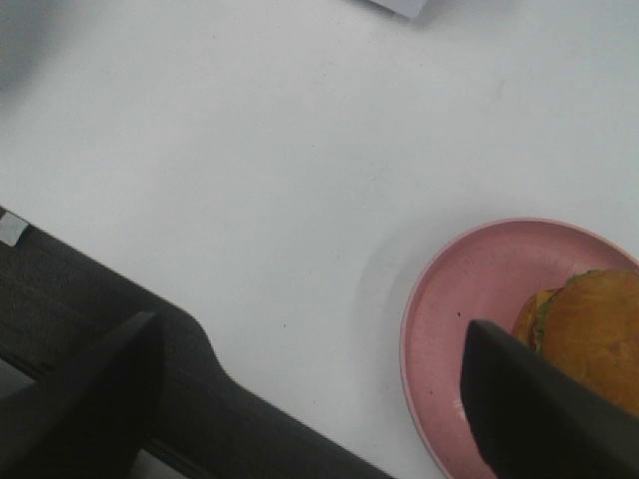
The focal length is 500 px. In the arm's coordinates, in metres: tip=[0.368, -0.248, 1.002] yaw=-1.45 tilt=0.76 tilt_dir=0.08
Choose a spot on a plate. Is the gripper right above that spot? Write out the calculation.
Plate: pixel (470, 298)
Going straight down, the gripper lands at: (298, 405)
Gap right in the image ≈ 0.127 m
Gap up in the image ≈ 0.073 m
Image right, in the arm's axes = (cos(yaw), sin(yaw)) = (cos(-1.45), sin(-1.45)) = (0.121, -0.993)
Image up, in the arm's axes = (-sin(yaw), cos(yaw)) = (0.993, 0.121)
Move = gap right × image right + gap up × image up = 0.127 × (0.121, -0.993) + 0.073 × (0.993, 0.121) = (0.088, -0.117) m
Goal = tip + move = (0.368, -0.248) + (0.088, -0.117) = (0.456, -0.365) m
Distance to move = √(0.088² + (-0.117)²) = 0.146 m
Lined up (within 0.02 m)? 0.146 ≥ 0.02, so no
